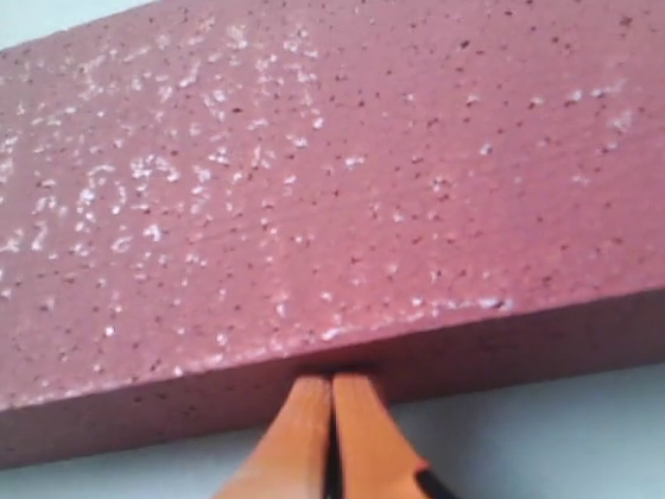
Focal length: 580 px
Input: up/down in my cam frame to face the speckled brick located at (454, 195)
Output: up
Input: Which way should I jog the tool to line it up with the speckled brick located at (454, 195), left or right?
Output: right
